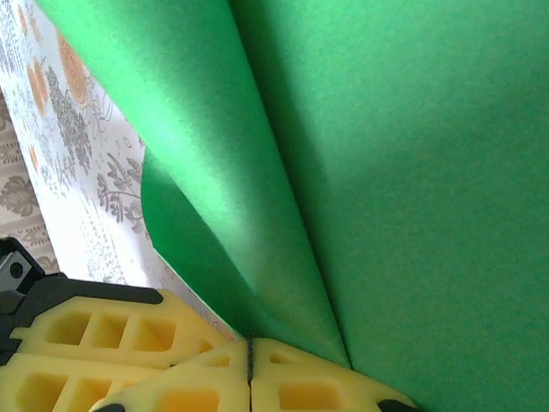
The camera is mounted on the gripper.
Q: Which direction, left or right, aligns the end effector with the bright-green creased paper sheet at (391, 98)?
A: right
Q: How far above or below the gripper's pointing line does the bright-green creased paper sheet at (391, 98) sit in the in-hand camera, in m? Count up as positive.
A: 0.064
